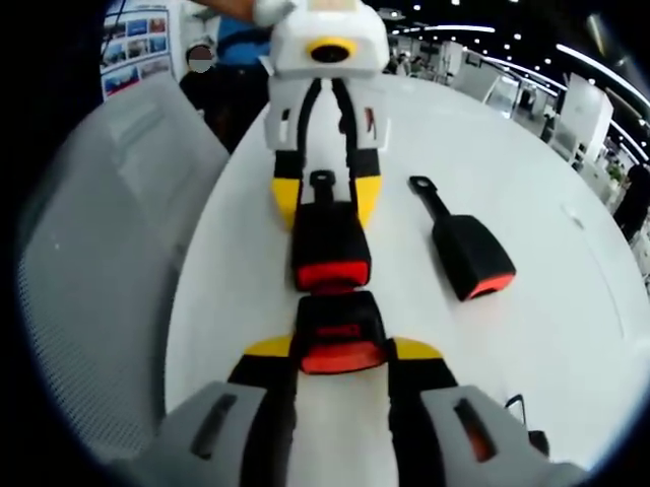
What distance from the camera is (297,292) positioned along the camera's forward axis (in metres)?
0.152

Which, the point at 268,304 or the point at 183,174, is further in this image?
the point at 183,174

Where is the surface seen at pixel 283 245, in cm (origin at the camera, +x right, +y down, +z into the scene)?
(-4.3, -0.2, 17.9)

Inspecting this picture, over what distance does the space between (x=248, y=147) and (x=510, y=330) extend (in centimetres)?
41.7

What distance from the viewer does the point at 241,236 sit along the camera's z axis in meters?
0.186

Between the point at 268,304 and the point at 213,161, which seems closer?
the point at 268,304

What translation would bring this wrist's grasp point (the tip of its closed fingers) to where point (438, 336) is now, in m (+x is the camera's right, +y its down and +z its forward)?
(0.068, 0.000, 0.002)

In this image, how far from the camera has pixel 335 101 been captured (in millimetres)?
490

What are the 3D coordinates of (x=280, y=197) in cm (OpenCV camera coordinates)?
(-4.3, -4.0, 16.4)

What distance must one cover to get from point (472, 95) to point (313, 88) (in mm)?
1550

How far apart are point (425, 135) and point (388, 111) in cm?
16.1

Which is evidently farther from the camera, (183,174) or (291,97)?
(183,174)

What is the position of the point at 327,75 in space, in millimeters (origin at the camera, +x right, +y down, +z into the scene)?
(-5, -124, 118)

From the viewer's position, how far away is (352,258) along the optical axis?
0.429 ft

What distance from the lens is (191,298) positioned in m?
0.145

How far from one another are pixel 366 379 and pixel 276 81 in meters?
0.217

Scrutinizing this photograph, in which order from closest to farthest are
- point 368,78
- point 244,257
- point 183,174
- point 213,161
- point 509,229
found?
point 368,78 < point 244,257 < point 509,229 < point 183,174 < point 213,161

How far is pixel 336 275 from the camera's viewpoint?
0.438 ft

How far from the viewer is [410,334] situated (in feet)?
0.427

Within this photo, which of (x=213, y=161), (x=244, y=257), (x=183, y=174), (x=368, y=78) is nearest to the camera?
(x=368, y=78)

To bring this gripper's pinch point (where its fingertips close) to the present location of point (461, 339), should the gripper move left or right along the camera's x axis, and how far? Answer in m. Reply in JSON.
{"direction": "right", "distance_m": 0.087}

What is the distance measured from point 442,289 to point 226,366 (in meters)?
0.167

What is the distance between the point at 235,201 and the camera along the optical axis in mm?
219

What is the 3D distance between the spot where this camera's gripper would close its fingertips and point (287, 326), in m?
0.038

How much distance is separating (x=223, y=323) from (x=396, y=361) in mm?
120

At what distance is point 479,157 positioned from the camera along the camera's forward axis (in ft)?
1.003

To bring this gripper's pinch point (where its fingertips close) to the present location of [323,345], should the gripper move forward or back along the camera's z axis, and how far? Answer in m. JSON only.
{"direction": "back", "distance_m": 0.024}
